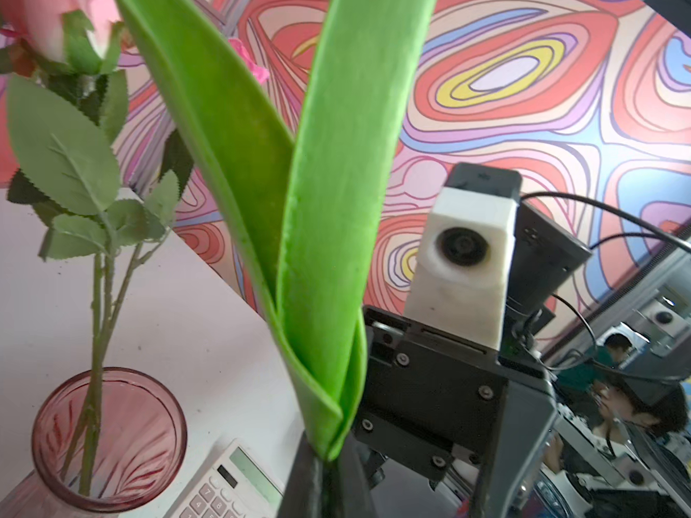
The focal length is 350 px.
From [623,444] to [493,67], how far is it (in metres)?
0.734

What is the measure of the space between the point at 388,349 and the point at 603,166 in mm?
731

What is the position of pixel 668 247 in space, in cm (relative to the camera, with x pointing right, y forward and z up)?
(60.9, 70.2, 2.1)

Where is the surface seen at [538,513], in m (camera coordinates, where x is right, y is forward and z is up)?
(0.344, 0.662, -0.429)

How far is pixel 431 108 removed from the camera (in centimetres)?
74.6

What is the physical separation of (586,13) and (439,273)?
774 millimetres

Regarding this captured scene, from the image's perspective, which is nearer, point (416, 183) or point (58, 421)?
point (58, 421)

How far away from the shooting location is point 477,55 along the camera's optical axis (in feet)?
2.338

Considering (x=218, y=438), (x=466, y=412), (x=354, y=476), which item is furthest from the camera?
(x=218, y=438)

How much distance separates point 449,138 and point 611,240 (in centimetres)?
37.0

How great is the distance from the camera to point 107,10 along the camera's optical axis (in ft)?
0.558

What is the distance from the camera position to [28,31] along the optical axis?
16.1 cm

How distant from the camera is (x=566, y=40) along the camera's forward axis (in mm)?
681

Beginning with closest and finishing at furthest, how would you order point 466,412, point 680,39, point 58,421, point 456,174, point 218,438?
point 456,174
point 466,412
point 58,421
point 218,438
point 680,39

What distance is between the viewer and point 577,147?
0.711 m

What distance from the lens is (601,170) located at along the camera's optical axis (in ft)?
2.333

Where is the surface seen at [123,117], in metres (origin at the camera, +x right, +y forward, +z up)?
(-0.154, 0.229, 0.092)

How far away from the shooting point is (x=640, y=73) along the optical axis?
0.671 metres

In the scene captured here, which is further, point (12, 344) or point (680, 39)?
point (680, 39)

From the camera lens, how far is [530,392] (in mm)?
157

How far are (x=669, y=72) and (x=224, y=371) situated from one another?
3.133 feet

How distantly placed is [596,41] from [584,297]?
1.511ft

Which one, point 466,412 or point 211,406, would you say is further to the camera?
point 211,406
